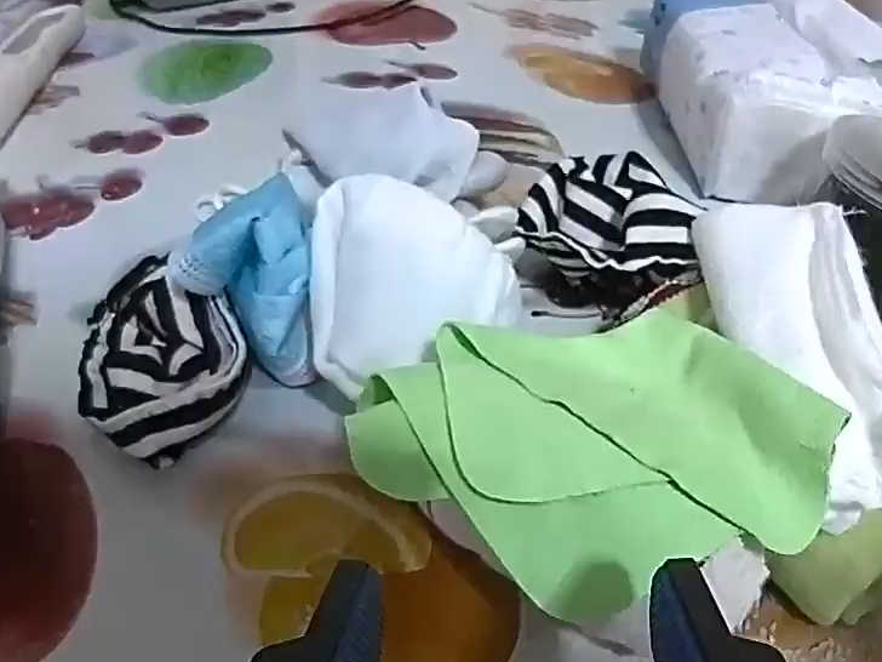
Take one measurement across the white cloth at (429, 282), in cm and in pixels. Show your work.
True size ≈ 5.7 cm
Edge pixels: (310, 289), (516, 278)
Size in pixels = √((516 - 310)² + (289 - 278)²) = 206 px
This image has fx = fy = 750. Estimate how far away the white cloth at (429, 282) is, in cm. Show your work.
Depth = focal length · true size / size in pixels = 750 · 5.7 / 206 = 20.8 cm
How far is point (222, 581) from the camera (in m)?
0.178
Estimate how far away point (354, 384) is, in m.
0.190
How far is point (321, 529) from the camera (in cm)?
19.2
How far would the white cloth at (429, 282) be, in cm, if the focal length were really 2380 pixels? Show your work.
Depth = focal length · true size / size in pixels = 2380 · 5.7 / 206 = 65.9 cm
